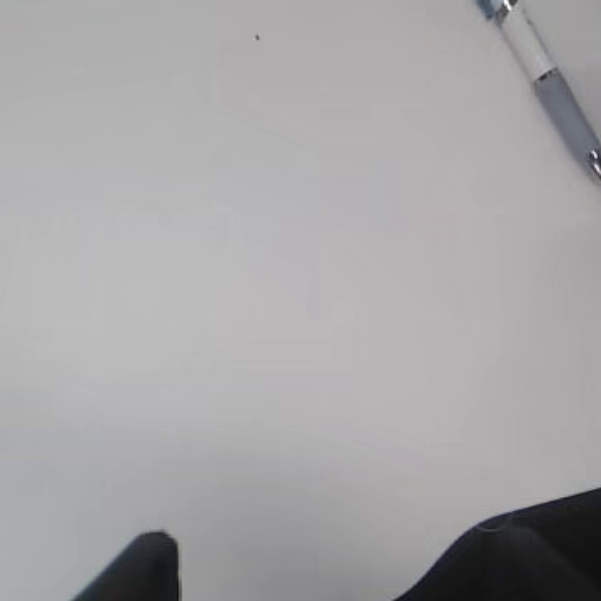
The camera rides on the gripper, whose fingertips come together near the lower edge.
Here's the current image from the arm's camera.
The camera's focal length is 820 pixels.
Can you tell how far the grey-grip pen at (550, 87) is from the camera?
I'd say 36.3 centimetres.
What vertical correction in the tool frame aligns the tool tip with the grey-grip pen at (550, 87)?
Jog 6.0 centimetres up.
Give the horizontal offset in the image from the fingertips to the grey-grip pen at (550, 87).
From here, 9.7 centimetres to the right.
